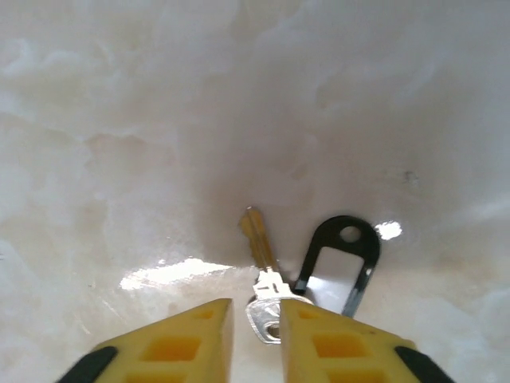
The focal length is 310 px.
Q: If this photo were rotated 90 degrees counterclockwise, would the black tag at pixel x=338, y=255 end up nearer the top or bottom?
A: Top.
Q: If this photo were flipped top-to-bottom, on which side of centre would the black tag at pixel x=338, y=255 be: right or left?
A: Right.
